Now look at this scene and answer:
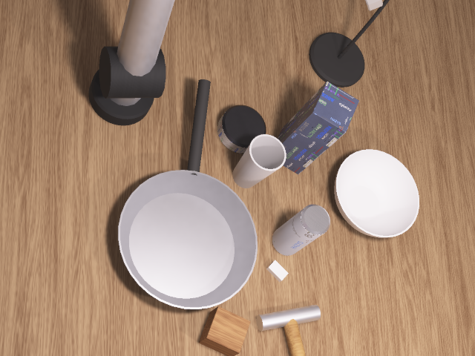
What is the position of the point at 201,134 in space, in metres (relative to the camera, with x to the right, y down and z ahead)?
(-0.062, -0.075, 1.415)

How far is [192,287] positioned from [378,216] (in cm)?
39.9

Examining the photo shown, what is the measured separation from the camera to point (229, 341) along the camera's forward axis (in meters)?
1.311

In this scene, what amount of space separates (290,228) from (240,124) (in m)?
0.223

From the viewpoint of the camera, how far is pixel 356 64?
1.637 m

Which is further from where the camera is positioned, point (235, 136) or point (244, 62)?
point (244, 62)

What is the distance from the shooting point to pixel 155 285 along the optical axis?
1344 millimetres

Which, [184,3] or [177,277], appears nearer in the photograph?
[177,277]

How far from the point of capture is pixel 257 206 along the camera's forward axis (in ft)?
4.811

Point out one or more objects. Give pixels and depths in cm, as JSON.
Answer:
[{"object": "bowl", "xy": [376, 193], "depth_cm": 155.8}, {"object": "block", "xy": [224, 331], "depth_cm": 131.4}]

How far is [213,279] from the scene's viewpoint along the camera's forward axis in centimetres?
138.3

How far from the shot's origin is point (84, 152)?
1390 millimetres

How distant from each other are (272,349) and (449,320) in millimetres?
364

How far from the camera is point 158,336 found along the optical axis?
1319 mm

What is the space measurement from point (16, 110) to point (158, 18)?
318mm

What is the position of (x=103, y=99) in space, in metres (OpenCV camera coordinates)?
(-0.229, -0.135, 1.399)

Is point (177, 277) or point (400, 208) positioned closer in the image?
point (177, 277)

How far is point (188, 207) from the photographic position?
1.415 m
